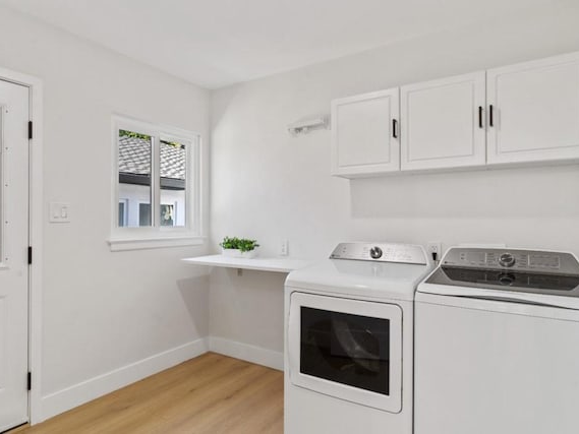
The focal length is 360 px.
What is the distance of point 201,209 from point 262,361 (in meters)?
1.45

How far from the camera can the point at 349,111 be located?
2.38 metres

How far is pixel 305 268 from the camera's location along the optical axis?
2.11 metres

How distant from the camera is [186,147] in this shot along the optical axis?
3.33m

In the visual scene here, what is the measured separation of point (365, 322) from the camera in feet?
5.78

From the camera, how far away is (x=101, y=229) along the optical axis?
2.53 metres

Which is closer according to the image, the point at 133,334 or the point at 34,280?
the point at 34,280

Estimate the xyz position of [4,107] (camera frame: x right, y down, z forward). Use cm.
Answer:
(-162, -62, 203)

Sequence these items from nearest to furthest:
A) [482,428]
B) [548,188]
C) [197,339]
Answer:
[482,428] → [548,188] → [197,339]

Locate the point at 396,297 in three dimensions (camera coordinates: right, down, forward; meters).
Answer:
(0.49, 0.37, 1.68)

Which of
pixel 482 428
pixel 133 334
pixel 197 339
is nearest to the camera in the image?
pixel 482 428

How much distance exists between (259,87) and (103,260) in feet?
6.16

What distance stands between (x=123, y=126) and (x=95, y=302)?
51.6 inches

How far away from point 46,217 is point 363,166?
6.58 ft

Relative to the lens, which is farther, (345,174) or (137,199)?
(137,199)

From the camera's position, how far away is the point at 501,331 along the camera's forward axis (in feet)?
4.89

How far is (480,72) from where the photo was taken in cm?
197

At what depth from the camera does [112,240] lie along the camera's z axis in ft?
8.47

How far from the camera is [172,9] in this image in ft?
6.82

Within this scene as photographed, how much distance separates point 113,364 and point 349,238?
1.94 meters

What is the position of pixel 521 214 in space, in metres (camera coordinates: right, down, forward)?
(1.34, -0.01, 2.13)

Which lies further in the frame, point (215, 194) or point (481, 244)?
point (215, 194)

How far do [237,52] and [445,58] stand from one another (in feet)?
4.67
